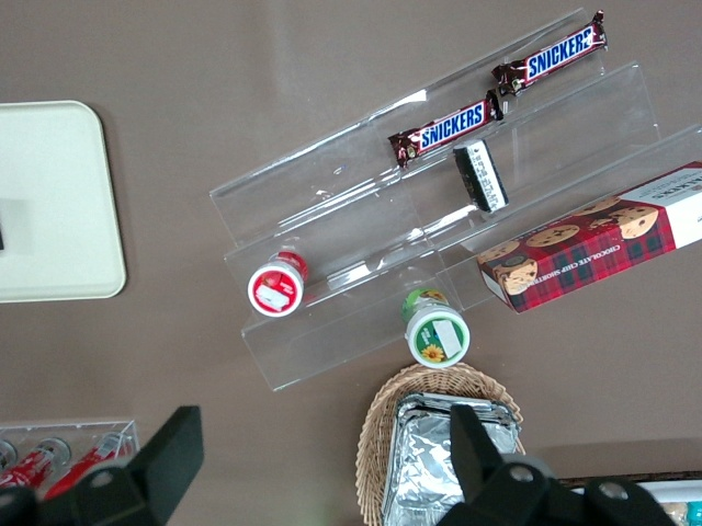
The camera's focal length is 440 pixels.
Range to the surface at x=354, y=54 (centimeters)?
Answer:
53.1
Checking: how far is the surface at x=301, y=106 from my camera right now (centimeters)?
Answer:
54.4
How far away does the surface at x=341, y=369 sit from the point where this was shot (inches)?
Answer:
24.3
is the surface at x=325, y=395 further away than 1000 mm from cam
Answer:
No
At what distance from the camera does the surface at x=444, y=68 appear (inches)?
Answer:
20.9
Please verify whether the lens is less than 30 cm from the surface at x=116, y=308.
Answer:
No
